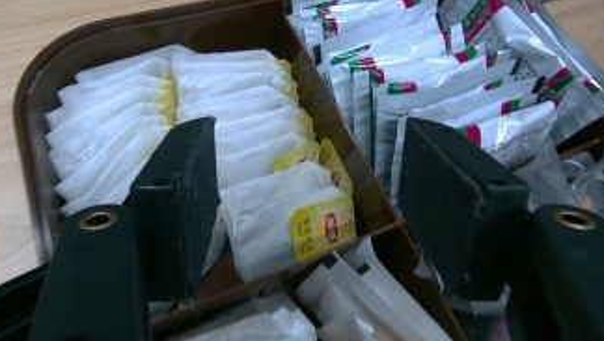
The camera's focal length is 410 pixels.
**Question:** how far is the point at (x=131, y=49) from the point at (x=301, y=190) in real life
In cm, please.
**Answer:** 10.5 centimetres

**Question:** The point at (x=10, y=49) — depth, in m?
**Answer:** 0.229 metres

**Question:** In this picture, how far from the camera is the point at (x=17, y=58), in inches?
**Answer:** 8.9 inches

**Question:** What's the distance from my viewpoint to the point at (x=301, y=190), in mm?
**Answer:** 188 millimetres

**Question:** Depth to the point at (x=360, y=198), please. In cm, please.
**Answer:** 18.5 centimetres

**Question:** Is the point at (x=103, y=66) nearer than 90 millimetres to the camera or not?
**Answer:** No

